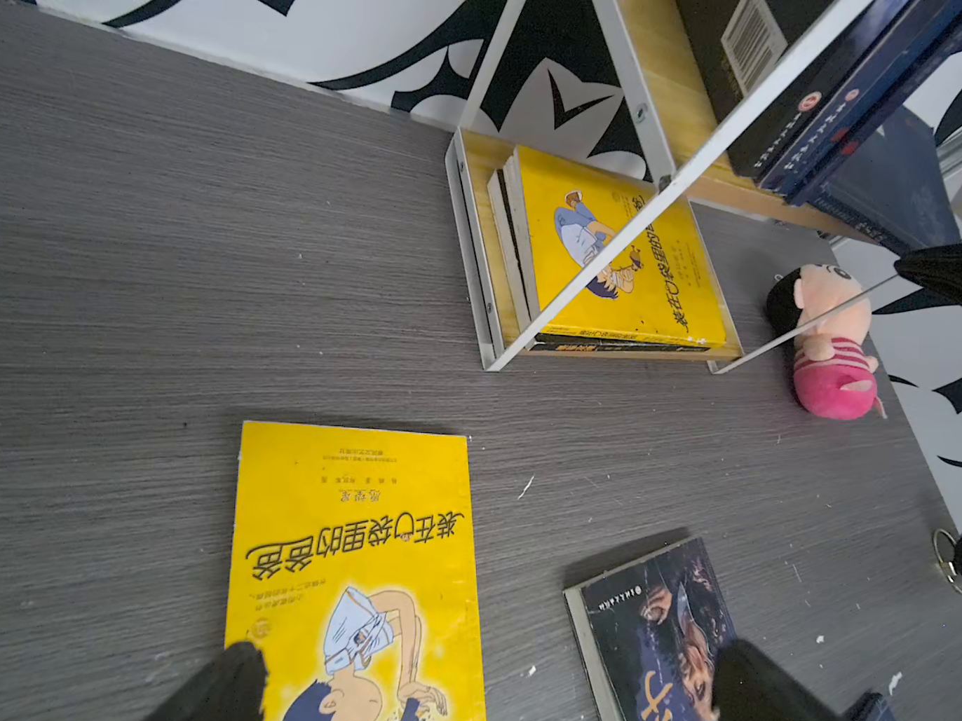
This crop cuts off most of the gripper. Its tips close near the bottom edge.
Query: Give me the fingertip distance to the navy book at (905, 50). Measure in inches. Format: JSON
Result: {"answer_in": 10.1}
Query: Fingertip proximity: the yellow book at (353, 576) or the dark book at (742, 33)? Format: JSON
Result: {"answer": "yellow book"}
